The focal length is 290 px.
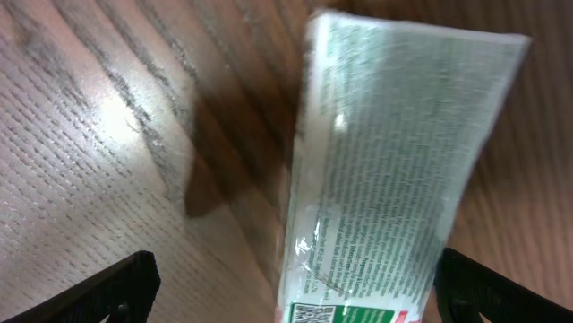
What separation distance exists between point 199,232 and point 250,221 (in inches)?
0.87

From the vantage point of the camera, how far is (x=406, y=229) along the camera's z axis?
3.62 inches

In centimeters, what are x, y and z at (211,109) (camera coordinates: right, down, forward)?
(-2.6, -1.8, 9.9)

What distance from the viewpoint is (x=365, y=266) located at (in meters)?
0.096

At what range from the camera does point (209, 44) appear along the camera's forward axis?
0.091 m

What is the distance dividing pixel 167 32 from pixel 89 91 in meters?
0.032

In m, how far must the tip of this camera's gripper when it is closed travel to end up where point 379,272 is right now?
0.031

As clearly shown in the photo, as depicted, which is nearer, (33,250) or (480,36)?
(480,36)

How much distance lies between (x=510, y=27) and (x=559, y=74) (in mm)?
27

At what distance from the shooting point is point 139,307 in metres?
0.085

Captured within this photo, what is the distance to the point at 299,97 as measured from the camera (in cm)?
9.8

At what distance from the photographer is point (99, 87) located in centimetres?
9.3

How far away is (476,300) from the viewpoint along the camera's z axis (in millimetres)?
74

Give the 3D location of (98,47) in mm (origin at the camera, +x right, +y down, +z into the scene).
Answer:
(-59, -35, 89)

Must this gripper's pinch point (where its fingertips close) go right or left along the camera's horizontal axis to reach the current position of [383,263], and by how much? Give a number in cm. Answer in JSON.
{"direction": "right", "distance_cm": 3.2}

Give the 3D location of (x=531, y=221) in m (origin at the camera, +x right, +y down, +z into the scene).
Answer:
(0.109, 0.027, 0.129)

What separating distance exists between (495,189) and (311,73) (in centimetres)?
9.0

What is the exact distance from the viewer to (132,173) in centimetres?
10.7

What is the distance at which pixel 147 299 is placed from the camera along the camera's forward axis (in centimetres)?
9.0

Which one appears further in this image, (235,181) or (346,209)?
(235,181)

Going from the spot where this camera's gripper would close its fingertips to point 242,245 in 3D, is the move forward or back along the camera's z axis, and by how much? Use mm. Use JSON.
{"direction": "forward", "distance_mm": 29}

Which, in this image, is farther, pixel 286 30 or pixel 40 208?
pixel 40 208

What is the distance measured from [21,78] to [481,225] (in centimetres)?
18.0

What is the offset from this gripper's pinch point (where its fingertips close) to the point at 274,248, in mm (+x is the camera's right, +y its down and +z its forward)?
(-5, 4, 31)
